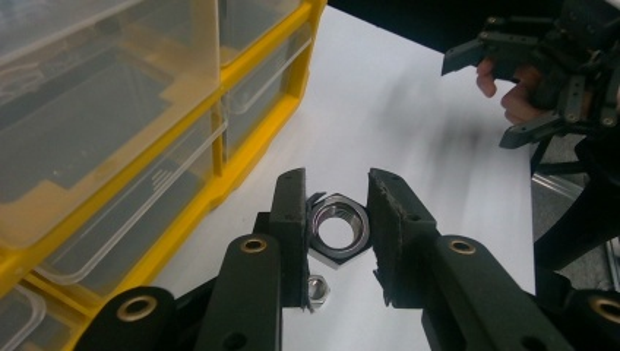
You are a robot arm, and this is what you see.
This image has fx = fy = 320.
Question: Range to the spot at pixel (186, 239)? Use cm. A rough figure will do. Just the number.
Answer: 24

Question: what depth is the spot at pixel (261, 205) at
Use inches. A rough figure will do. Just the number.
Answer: 11

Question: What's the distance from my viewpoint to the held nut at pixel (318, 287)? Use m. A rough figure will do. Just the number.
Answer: 0.23

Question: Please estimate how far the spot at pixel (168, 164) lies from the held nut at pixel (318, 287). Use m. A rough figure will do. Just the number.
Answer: 0.14

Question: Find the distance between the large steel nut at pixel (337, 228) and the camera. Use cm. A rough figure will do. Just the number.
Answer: 28

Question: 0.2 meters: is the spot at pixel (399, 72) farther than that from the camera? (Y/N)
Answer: Y

